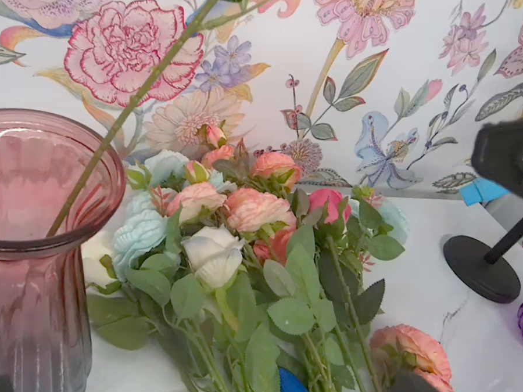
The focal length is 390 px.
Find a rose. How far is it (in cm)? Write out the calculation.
Location: (212, 247)
Edge pixels: (191, 236), (234, 272)
Apparent span = sqrt((234 - 191)**2 + (272 - 236)**2) = 56 px
Real span ~ 5.0 cm
Depth = focal length * real span / apparent span = 390 * 5.0 / 56 = 34.8 cm
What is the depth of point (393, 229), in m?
0.54
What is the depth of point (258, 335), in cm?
34.9
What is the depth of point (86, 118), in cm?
49.7
